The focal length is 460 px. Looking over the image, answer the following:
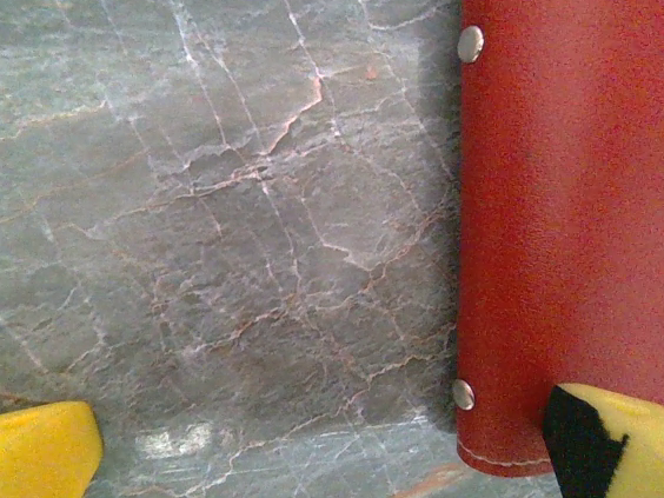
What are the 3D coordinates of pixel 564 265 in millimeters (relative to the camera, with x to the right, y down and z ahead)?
(46, 3, 93)

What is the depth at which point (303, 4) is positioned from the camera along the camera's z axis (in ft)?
0.29

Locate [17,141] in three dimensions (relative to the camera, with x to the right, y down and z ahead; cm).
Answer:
(-5.8, -2.0, 8.2)

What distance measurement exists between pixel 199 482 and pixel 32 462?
0.119 ft

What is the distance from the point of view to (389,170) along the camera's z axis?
9.9 centimetres

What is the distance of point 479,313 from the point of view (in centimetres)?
9.7

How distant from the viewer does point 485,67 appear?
0.09 m

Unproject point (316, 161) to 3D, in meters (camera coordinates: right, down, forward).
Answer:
(-0.003, -0.018, 0.095)

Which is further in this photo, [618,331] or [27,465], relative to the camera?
[618,331]

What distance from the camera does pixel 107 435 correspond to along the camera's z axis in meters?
0.09

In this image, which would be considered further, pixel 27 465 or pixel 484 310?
pixel 484 310

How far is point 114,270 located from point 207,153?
29mm

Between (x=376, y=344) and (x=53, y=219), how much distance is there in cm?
7.1

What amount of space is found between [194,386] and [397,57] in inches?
3.19

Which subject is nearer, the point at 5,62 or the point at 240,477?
the point at 5,62

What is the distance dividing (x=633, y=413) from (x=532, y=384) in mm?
20

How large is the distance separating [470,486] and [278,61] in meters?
0.11

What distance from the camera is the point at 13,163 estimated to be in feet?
0.27

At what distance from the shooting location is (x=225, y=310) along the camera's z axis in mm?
96

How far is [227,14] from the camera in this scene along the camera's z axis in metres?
0.09

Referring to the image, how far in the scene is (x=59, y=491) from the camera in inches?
3.24
